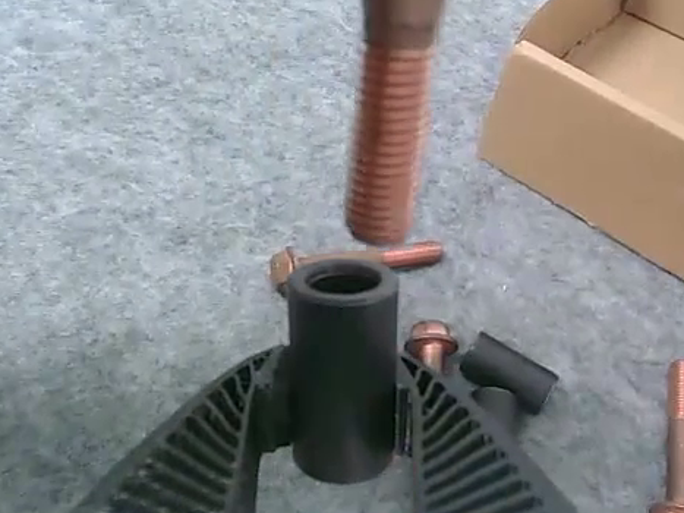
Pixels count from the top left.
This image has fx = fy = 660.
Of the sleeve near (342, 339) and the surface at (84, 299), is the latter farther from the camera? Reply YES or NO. YES.
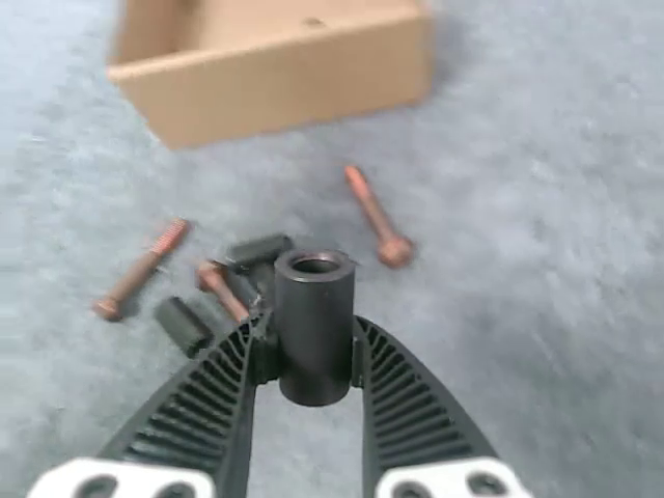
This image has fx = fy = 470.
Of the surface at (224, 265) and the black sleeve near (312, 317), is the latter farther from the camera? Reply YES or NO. NO.
